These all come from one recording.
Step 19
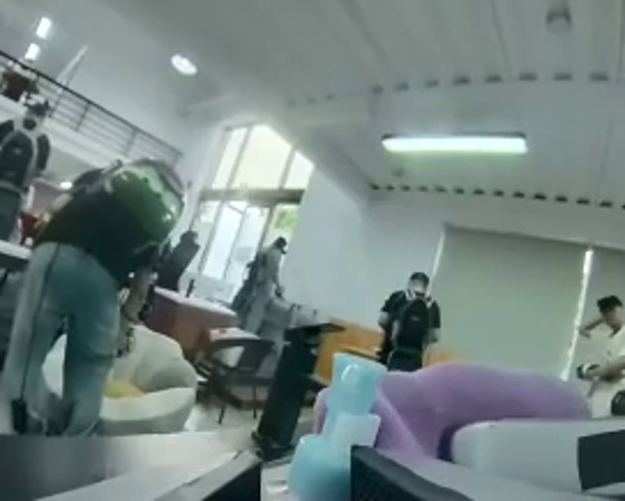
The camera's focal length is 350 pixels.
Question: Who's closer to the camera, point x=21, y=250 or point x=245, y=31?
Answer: point x=21, y=250

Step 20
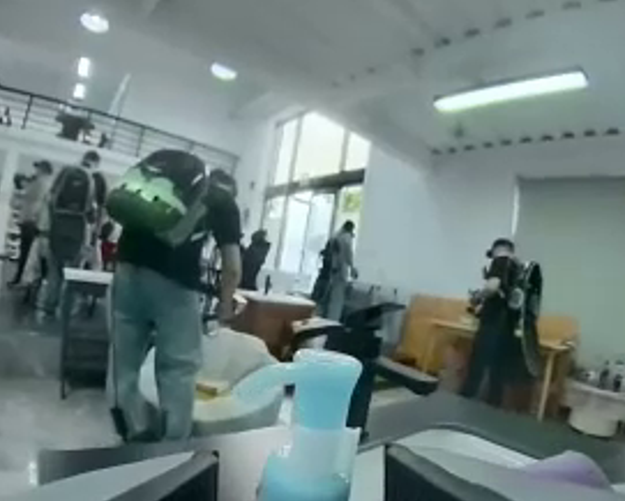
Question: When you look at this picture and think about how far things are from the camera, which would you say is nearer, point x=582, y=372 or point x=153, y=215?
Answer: point x=153, y=215

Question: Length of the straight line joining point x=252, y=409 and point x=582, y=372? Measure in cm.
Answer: about 338 cm

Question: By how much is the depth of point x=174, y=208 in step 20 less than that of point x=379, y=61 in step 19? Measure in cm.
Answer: 137 cm

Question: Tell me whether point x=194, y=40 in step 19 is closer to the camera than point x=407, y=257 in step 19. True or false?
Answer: true

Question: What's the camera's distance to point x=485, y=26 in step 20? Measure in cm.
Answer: about 221 cm

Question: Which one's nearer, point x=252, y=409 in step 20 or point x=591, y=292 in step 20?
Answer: point x=252, y=409 in step 20

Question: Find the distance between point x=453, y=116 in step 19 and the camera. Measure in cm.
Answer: about 293 cm

